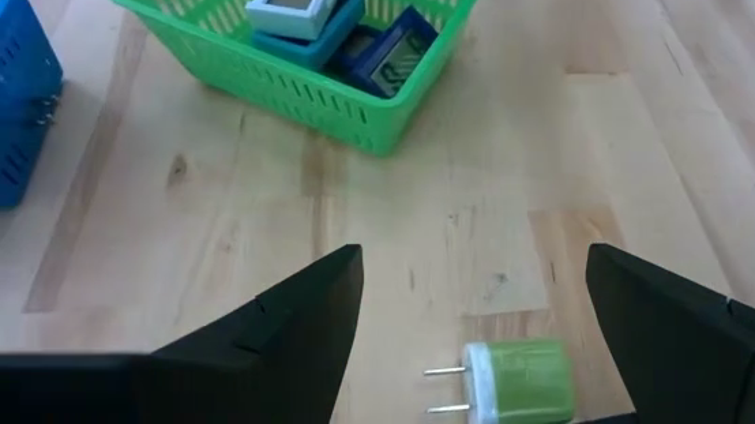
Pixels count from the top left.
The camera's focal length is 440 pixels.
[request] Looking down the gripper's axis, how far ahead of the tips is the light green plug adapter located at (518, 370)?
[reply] 21 millimeters more.
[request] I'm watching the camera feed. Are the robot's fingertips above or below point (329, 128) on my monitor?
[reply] The robot's fingertips appear below point (329, 128) in the picture.
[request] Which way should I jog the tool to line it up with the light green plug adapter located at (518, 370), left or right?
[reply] The answer is right.
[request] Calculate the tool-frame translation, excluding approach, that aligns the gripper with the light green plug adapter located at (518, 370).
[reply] You'd move 17 millimeters right and 55 millimeters down.
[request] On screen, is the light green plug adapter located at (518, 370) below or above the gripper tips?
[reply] In the picture, the light green plug adapter located at (518, 370) is below the gripper tips.
